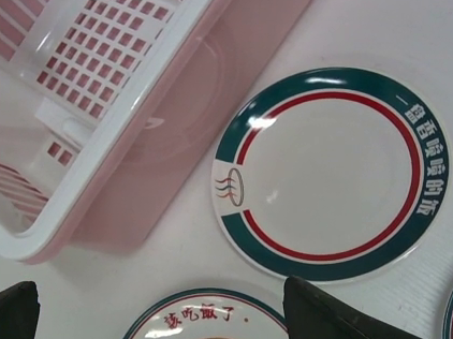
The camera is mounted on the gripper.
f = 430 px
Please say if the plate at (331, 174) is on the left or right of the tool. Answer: right
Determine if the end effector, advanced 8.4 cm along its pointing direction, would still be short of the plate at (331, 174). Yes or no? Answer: yes
